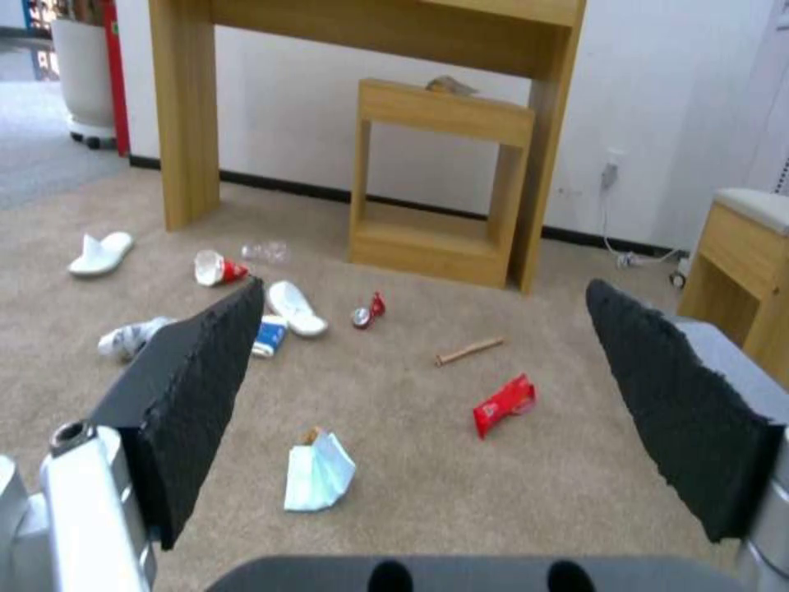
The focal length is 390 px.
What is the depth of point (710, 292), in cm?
119.1
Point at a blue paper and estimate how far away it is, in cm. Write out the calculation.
Pixel: (316, 472)
Opposite edges: (288, 469), (353, 475)
Span in pixels = √((353 - 288)² + (475 - 469)²) = 65 px
Physical span ≈ 11.5 cm
Distance = focal length · physical span / span in pixels = 390 · 11.5 / 65 = 69.0 cm
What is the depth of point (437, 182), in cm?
201.0
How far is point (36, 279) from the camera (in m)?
1.092
